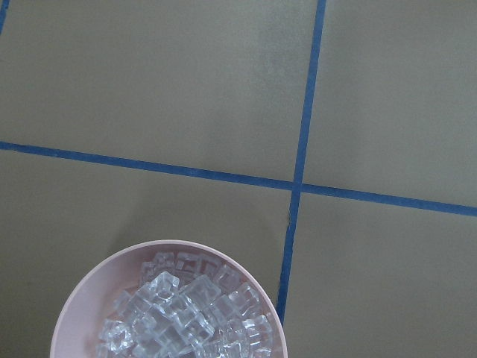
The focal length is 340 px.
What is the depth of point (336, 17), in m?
0.42
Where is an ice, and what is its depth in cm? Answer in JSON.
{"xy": [227, 277], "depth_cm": 32.9}
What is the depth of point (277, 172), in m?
0.40
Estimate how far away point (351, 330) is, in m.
0.37
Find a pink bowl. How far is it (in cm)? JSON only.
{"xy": [85, 309], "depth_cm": 32.1}
